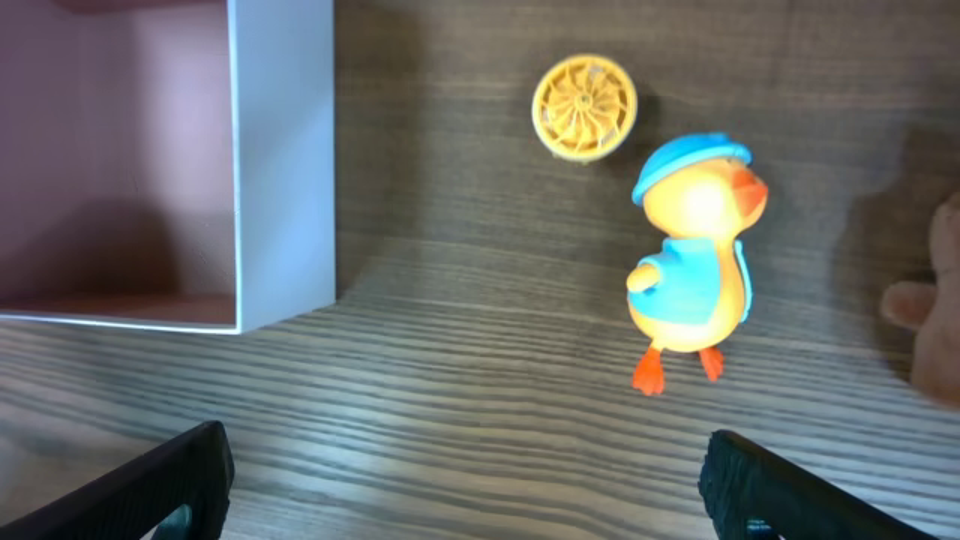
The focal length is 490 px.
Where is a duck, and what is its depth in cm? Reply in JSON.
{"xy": [701, 194], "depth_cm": 21.3}
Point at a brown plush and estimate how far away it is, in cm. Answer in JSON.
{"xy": [921, 305], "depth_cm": 23.1}
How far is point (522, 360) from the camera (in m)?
0.286
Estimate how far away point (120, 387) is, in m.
0.348
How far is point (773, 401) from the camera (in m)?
0.260
